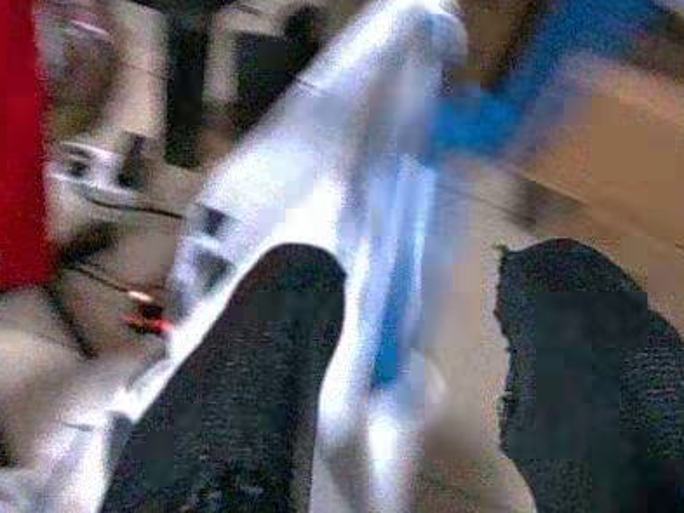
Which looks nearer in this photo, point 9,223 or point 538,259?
point 538,259

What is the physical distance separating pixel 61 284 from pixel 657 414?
3.426 feet

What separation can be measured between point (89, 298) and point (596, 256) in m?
0.999

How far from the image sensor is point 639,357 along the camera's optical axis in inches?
2.70

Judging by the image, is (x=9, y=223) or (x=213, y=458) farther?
(x=9, y=223)

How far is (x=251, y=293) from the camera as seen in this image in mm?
82

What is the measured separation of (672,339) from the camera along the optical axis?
0.240 ft

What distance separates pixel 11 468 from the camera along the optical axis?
0.879 meters

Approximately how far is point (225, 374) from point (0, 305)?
1.024m

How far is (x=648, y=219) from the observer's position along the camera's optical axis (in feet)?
3.310

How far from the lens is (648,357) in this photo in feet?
0.224

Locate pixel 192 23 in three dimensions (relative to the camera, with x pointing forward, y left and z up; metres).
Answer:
(0.971, 0.211, 0.329)

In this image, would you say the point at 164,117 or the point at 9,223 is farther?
the point at 164,117

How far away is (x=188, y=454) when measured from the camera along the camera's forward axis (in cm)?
6.2

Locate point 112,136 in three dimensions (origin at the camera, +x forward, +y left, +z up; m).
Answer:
(1.175, 0.385, 0.202)

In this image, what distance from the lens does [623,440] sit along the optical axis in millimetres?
65

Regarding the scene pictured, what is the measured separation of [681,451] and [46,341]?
3.305ft
